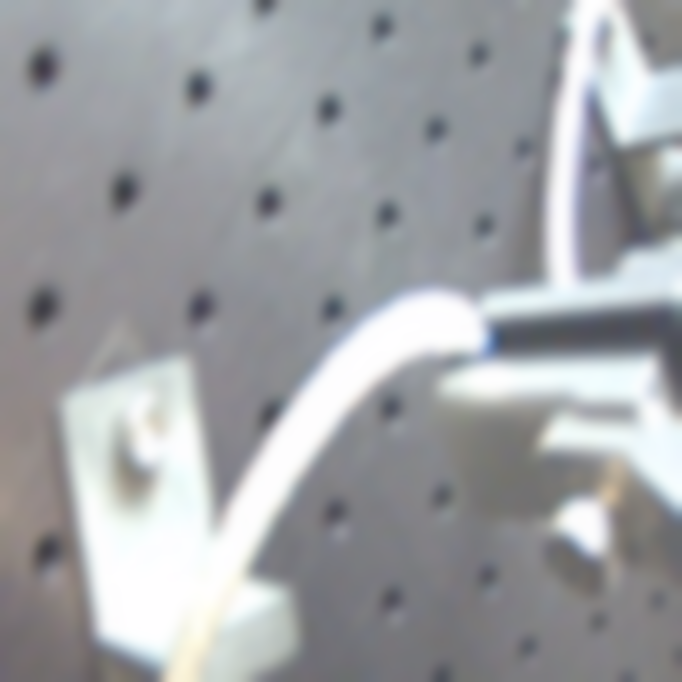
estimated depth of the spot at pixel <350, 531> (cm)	21.9
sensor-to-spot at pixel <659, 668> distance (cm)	30.7
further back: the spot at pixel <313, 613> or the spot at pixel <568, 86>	spot at pixel <568, 86>
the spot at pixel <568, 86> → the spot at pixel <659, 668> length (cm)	15.0
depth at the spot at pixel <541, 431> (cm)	12.0
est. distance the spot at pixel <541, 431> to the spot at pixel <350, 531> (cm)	10.5
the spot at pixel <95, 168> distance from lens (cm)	18.0
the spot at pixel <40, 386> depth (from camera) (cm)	17.2
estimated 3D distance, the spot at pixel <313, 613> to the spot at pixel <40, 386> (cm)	7.5
